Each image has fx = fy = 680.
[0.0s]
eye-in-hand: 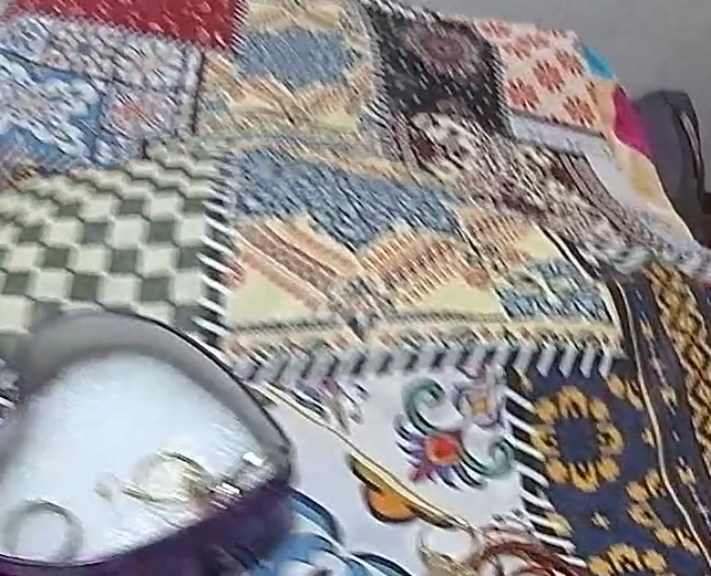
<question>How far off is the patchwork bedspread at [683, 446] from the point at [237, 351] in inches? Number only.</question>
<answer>7.5</answer>
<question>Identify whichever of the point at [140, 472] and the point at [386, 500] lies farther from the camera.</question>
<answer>point at [386, 500]</answer>
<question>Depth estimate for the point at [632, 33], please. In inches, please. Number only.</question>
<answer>59.8</answer>
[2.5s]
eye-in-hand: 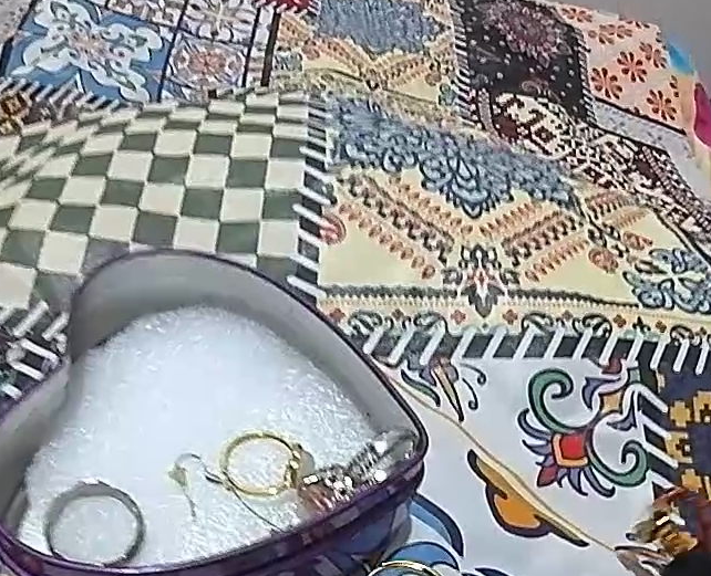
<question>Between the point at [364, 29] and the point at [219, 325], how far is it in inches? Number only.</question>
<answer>19.7</answer>
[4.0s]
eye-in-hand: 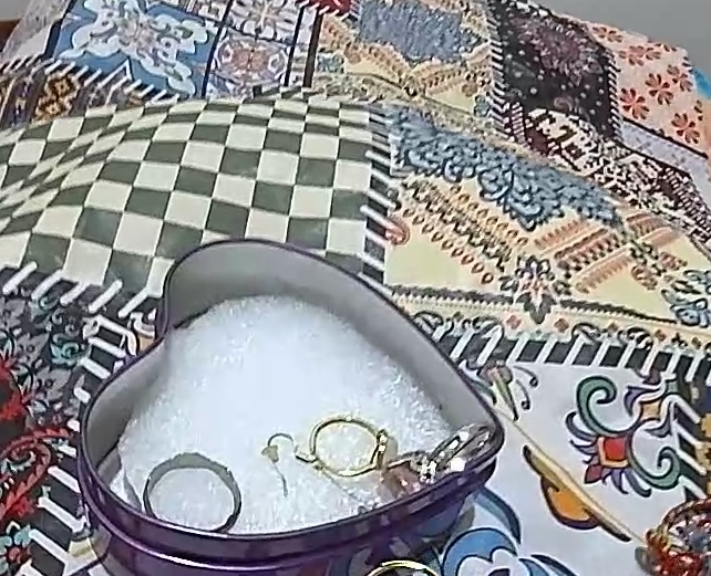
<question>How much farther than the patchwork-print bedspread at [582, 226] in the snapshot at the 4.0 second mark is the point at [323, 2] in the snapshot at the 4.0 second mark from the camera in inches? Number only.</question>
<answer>13.7</answer>
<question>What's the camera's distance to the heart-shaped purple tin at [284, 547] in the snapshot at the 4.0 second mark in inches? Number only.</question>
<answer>5.1</answer>
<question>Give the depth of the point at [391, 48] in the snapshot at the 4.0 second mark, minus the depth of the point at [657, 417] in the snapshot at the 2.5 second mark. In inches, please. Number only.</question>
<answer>15.3</answer>
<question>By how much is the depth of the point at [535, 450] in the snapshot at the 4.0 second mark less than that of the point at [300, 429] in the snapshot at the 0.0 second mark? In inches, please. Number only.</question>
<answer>1.3</answer>
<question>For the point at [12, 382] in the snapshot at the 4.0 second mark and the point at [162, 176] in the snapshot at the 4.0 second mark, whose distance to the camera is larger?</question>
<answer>point at [162, 176] in the snapshot at the 4.0 second mark</answer>
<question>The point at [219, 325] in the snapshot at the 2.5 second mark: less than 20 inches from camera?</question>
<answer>yes</answer>
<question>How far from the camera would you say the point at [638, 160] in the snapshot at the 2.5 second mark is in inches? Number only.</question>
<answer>24.1</answer>
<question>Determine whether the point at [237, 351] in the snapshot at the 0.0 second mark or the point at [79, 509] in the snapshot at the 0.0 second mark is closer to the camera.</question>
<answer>point at [79, 509] in the snapshot at the 0.0 second mark</answer>
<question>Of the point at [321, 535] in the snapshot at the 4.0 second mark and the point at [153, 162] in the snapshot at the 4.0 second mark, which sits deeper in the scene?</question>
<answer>point at [153, 162] in the snapshot at the 4.0 second mark</answer>
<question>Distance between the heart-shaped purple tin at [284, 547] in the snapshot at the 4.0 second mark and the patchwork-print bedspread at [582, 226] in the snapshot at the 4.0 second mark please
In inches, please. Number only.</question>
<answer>7.9</answer>
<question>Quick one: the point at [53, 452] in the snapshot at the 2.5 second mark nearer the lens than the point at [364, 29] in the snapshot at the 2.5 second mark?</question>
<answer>yes</answer>
